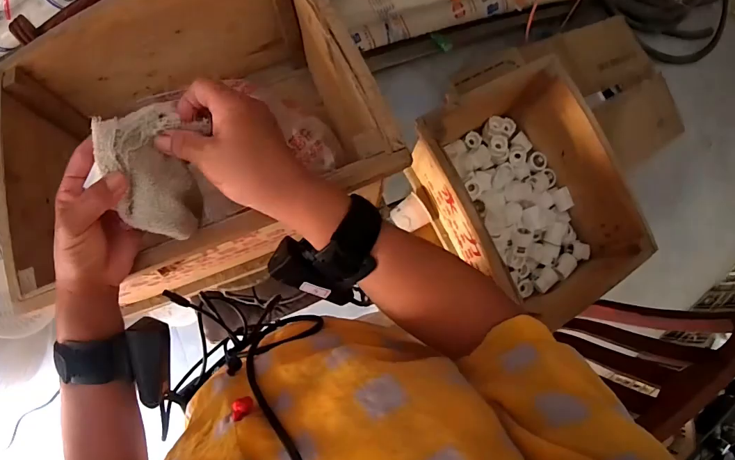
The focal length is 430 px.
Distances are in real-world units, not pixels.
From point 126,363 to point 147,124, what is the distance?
0.644 feet

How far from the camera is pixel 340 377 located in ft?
0.87

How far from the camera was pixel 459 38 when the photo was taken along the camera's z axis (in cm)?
130.6

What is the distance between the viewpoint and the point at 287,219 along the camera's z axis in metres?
0.29

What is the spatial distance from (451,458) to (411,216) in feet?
2.25

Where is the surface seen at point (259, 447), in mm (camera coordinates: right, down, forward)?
(-63, 137, 237)

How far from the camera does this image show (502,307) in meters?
0.33

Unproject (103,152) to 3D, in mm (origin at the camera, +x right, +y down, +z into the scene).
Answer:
(-190, -54, 264)

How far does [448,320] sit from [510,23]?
1268 mm

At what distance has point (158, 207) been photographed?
0.952 ft

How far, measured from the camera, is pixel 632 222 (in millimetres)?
681

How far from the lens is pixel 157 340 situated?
0.31m

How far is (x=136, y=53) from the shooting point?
0.46 m

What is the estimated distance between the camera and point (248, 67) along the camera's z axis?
611 mm

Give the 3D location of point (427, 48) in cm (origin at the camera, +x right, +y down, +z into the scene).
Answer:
(21.3, -60.1, 134.1)
